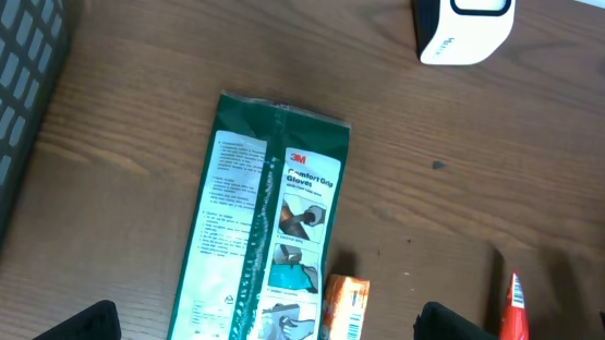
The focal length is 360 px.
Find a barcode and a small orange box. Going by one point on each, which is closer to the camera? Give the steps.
Barcode: at (518, 298), depth ≈ 35.9 cm
Small orange box: at (346, 299), depth ≈ 32.1 cm
Compare the depths: 32.1 < 35.9
Closer to the camera: small orange box
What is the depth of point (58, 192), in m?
0.351
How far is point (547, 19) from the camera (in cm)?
46.9
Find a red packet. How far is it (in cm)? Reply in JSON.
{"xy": [513, 326], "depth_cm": 35.2}
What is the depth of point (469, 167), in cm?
41.6
